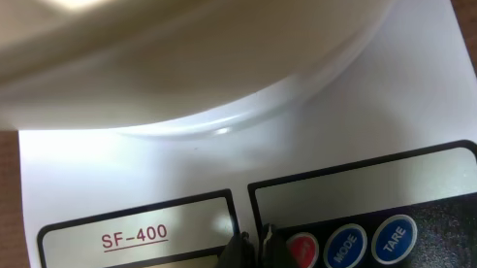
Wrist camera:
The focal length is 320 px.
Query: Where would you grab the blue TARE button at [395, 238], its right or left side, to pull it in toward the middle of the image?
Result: Left.
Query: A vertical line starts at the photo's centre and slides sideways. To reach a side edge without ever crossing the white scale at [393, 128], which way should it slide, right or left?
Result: Left.
